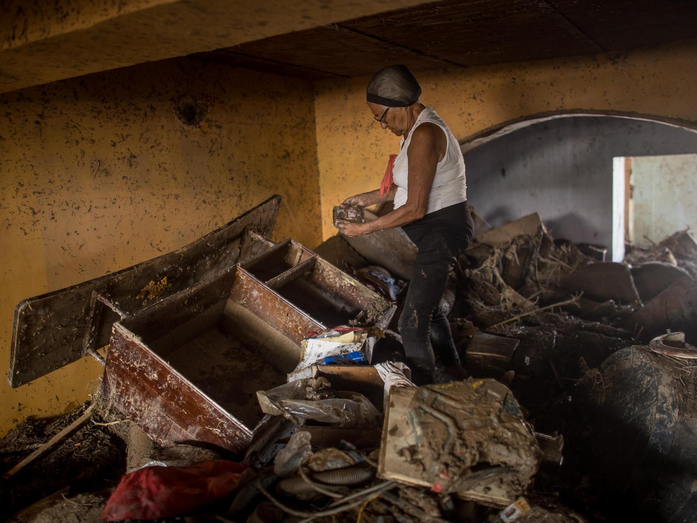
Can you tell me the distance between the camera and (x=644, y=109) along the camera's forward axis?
356 cm

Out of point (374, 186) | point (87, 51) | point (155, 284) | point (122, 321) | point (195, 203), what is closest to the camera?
point (87, 51)

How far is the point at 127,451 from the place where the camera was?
2842mm

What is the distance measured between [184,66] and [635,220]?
7.27 m

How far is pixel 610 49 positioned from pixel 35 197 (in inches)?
159

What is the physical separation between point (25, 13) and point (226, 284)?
1688mm

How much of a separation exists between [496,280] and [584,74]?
6.13ft

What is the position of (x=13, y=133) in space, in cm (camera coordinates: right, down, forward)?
(-205, -78, 302)

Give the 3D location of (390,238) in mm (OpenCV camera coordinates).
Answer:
(358, -196, 4208)

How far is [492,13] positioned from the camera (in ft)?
8.15

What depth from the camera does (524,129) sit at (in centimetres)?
647

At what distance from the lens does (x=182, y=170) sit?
4000mm

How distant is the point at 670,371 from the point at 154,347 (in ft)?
8.52

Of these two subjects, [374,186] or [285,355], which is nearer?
[285,355]

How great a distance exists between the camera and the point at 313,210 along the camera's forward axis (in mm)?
5354

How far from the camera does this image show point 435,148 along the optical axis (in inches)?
95.4

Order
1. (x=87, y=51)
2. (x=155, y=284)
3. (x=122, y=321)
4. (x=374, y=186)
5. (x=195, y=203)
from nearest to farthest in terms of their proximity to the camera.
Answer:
(x=87, y=51)
(x=122, y=321)
(x=155, y=284)
(x=195, y=203)
(x=374, y=186)

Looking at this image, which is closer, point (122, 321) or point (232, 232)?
point (122, 321)

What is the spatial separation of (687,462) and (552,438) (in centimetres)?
69

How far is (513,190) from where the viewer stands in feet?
22.0

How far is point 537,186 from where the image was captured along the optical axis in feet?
21.6

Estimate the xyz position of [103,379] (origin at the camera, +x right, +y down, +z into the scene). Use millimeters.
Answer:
(-1268, 612, 2559)
